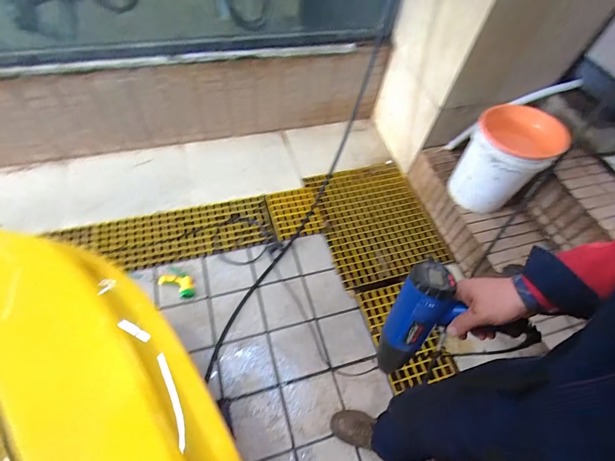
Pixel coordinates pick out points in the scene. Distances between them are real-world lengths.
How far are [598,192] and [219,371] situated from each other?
5.442ft

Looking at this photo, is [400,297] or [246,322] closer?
[400,297]

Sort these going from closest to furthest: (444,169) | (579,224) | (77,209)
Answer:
(579,224), (444,169), (77,209)

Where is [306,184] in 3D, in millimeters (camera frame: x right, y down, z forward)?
(-4, -250, 1767)

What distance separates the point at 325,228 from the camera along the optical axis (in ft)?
5.467

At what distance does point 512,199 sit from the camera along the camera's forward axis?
1.445 m

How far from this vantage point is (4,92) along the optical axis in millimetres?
1527

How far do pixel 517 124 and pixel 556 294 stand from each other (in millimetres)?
1098

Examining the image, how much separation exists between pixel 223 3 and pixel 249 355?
6.340 ft

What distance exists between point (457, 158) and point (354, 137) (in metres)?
0.573

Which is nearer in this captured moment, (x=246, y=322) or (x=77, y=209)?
(x=246, y=322)

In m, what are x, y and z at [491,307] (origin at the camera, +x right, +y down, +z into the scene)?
(0.263, 0.110, 0.465)

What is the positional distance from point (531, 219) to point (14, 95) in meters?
2.467

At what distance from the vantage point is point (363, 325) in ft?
4.592

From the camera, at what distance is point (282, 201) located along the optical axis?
1.740 m

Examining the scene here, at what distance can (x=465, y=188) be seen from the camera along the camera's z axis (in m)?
1.364

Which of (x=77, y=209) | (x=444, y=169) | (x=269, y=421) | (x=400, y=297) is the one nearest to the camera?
(x=400, y=297)

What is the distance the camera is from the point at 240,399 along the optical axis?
121.2 centimetres

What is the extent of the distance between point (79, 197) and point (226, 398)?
142.7 centimetres

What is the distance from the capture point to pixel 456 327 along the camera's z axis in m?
0.489

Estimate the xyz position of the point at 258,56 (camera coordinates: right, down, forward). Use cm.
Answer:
(-24.3, -85.5, 160.3)

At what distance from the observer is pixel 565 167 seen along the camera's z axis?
1.344 m

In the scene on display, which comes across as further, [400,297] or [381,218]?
[381,218]
